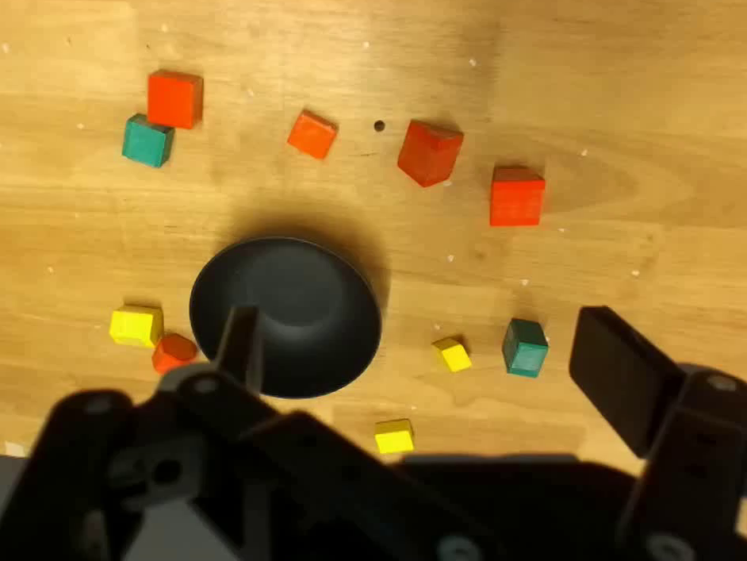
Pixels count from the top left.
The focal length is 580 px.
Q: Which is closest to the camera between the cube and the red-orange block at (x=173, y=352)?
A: The cube.
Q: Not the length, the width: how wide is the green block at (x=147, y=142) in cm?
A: Approx. 4.0 centimetres.
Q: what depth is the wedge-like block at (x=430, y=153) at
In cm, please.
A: Approx. 45.2 centimetres.
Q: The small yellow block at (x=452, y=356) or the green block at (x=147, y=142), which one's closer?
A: The green block.
